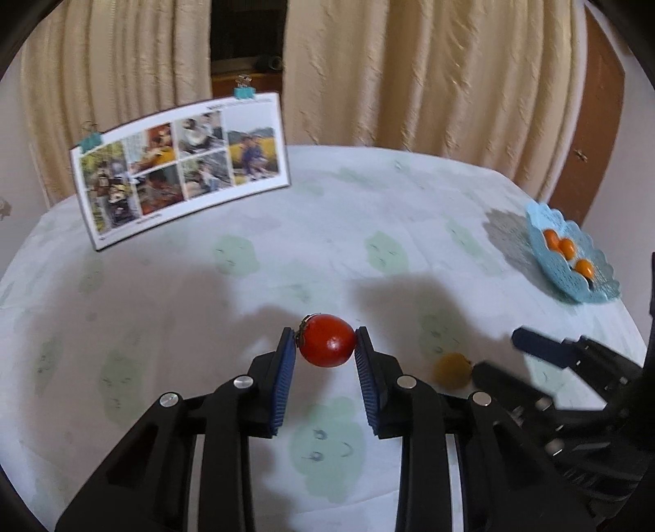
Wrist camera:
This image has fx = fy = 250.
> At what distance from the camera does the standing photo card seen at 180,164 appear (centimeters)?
25.4
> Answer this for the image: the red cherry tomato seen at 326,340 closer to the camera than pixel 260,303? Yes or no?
yes
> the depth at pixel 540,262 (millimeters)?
249
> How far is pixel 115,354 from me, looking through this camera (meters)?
0.145
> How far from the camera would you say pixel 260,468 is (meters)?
0.111
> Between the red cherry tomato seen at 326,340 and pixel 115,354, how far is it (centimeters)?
18.2
